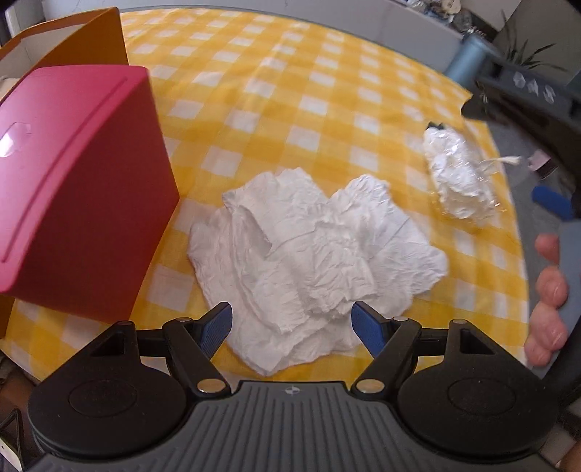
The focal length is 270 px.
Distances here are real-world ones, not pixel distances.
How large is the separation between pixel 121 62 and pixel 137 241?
0.19m

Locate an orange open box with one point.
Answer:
(84, 44)

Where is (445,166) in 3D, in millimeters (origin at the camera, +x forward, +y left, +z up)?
(200, -133, 66)

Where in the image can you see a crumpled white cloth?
(312, 254)

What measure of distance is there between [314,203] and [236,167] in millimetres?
77

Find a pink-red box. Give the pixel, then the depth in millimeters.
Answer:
(76, 189), 79 millimeters

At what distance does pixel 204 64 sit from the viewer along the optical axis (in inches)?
10.27

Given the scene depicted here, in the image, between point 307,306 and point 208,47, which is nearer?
point 307,306

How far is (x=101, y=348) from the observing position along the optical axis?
66mm

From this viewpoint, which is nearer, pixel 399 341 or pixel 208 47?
pixel 399 341

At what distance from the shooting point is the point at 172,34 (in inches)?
11.15

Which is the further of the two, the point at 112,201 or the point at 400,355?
the point at 112,201

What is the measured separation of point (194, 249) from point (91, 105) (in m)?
0.12

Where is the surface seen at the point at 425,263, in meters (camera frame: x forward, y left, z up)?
(0.201, -0.108, -0.017)

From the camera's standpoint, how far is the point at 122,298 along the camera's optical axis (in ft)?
0.48

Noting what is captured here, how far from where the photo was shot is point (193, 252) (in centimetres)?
18.1

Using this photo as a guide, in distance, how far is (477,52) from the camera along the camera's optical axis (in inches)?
34.09

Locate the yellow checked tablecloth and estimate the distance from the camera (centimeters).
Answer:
[291, 91], 26.4 centimeters

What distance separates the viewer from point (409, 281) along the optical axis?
197 millimetres

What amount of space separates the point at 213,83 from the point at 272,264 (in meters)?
0.21

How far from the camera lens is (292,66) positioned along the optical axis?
28.3cm
